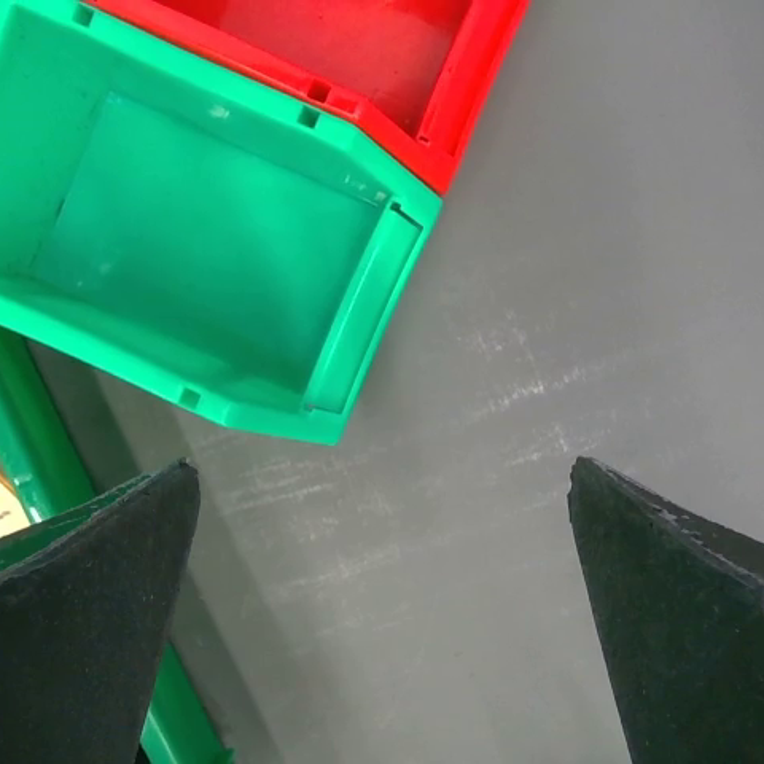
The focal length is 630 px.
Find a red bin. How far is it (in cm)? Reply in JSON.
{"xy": [403, 67], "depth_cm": 29.6}
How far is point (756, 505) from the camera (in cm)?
31.6
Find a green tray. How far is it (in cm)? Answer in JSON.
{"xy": [128, 202], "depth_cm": 30.1}
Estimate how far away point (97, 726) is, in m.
0.098
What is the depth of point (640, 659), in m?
0.107
